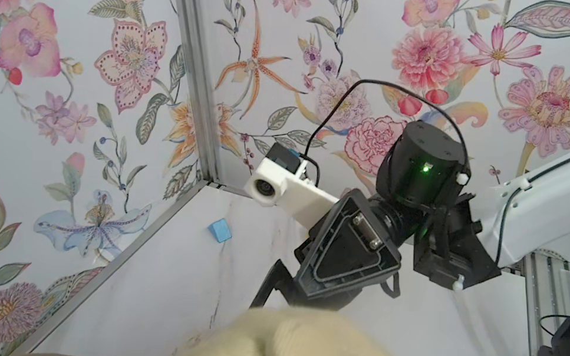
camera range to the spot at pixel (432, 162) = 341 mm
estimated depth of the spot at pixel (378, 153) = 804 mm
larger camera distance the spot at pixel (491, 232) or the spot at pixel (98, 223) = the spot at pixel (98, 223)
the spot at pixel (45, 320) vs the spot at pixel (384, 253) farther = the spot at pixel (45, 320)
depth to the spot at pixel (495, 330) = 620 mm
